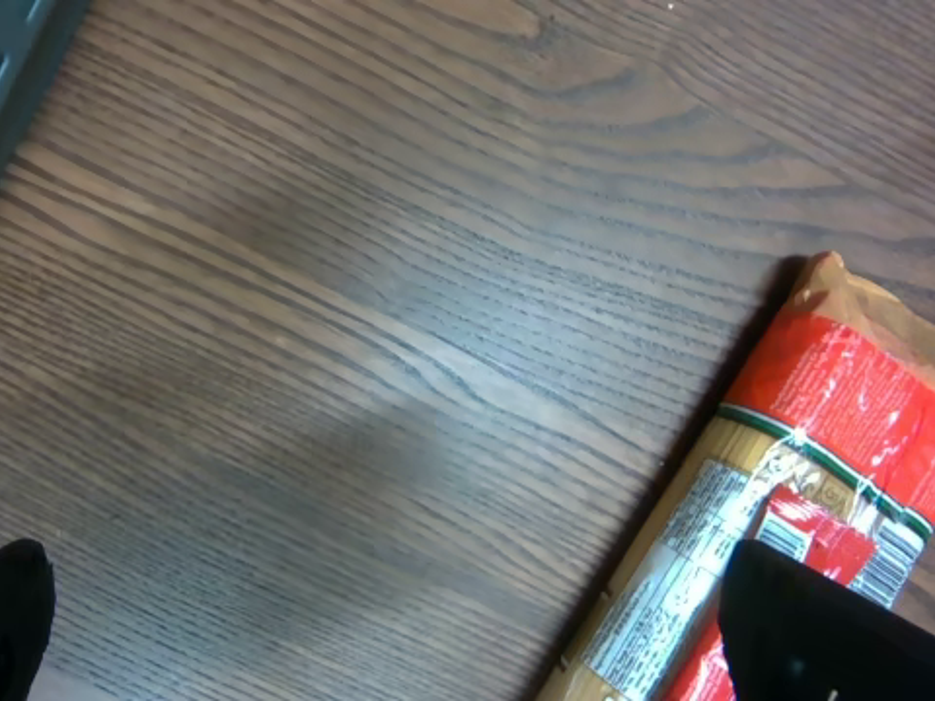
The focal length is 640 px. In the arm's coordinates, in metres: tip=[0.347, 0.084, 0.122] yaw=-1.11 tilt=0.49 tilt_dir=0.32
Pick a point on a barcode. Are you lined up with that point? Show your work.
Barcode: pixel (900, 546)
Going straight down, the gripper lands at: (346, 455)
Error right in the image ≈ 0.183 m
Error up in the image ≈ -0.026 m
Image right, in the arm's axes = (cos(yaw), sin(yaw)) = (cos(-1.11), sin(-1.11)) = (0.445, -0.896)
Image up, in the arm's axes = (-sin(yaw), cos(yaw)) = (0.896, 0.445)
Move = error right * image right + error up * image up = 0.183 * (0.445, -0.896) + (-0.026) * (0.896, 0.445) = (0.058, -0.176) m
Target = tip + move = (0.347, 0.084) + (0.058, -0.176) = (0.405, -0.092) m
Length of the move = sqrt(0.058^2 + (-0.176)^2) = 0.185 m
Lined up (within 0.02 m)? 0.185 >= 0.02, so no
